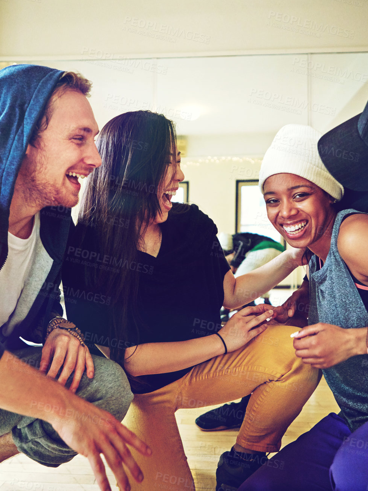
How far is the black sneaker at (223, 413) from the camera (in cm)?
139.2
